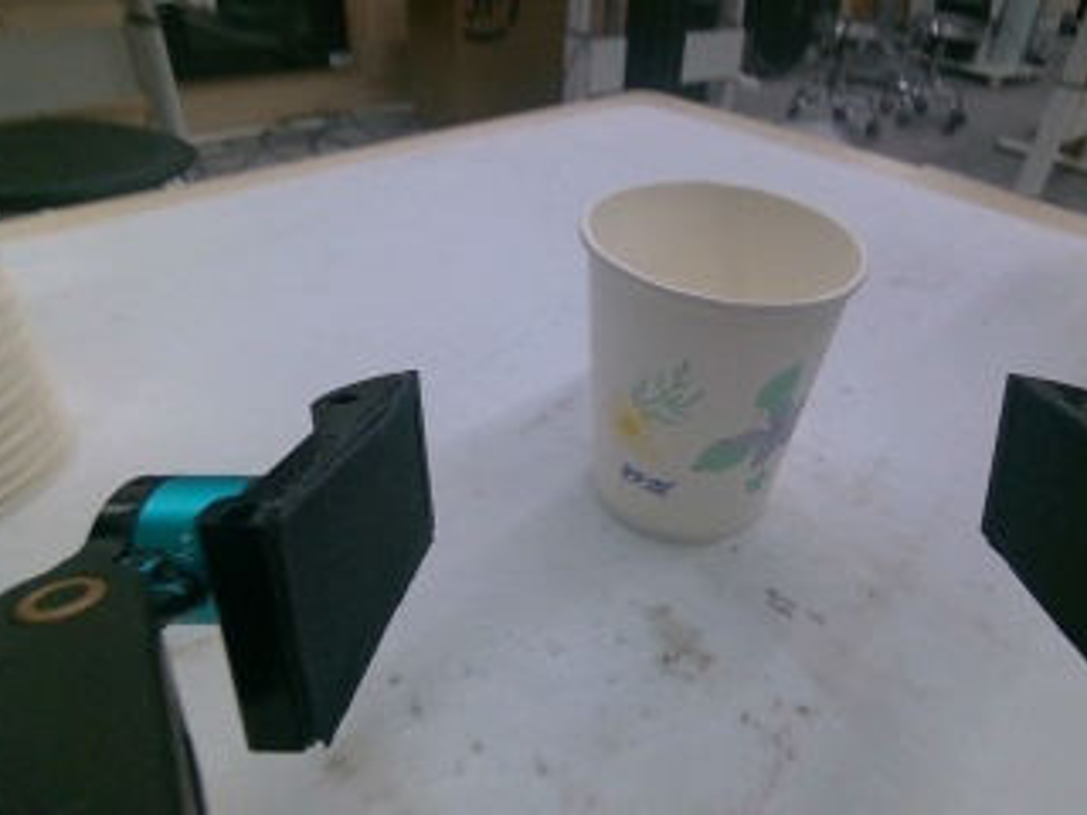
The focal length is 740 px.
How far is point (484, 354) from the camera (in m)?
0.273
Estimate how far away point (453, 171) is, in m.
0.425
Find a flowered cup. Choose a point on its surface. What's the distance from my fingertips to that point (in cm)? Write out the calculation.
Where the fingertips would meet: at (705, 455), depth ≈ 11.4 cm
Flowered cup: at (721, 382), depth ≈ 16.8 cm
Ahead = object depth - fingertip depth = 16.8 - 11.4 = 5.4 cm
Right of the fingertips ≈ 0.8 cm
Down from the fingertips ≈ -1.3 cm
Straight-line distance = √(ahead² + right² + down²) = √(5.4² + 0.8² + (-1.3)²) = 5.6 cm
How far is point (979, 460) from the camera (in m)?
0.252
